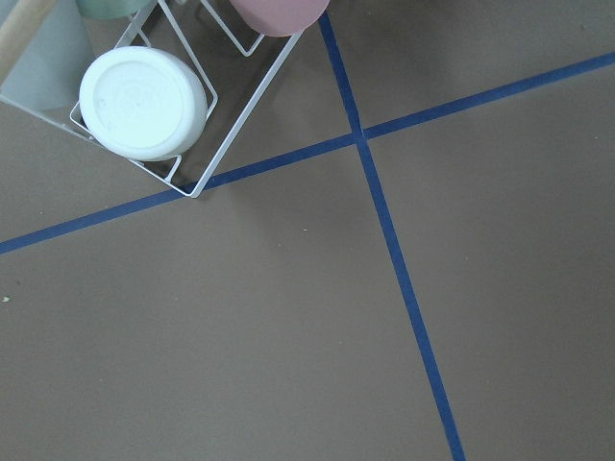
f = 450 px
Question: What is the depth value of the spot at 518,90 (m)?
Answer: Close to 0.374m.

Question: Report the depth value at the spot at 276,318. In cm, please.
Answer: It's 38.2cm away.

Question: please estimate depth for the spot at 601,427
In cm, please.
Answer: The depth is 36.2cm.

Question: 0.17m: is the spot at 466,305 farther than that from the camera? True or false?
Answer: True

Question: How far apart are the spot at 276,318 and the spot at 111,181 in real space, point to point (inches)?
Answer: The distance is about 7.4in.

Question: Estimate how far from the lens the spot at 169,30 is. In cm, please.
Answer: The depth is 39.3cm.

